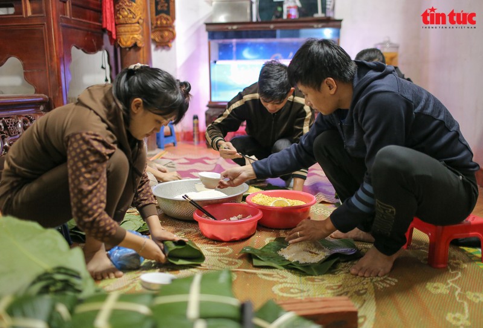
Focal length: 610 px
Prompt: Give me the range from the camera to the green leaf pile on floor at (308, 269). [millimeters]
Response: About 2182 mm

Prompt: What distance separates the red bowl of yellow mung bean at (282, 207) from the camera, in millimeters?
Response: About 2577 mm

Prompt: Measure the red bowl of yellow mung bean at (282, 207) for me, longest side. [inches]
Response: About 10.8 in

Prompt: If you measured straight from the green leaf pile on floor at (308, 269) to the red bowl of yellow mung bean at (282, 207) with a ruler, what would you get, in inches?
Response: About 17.5 in

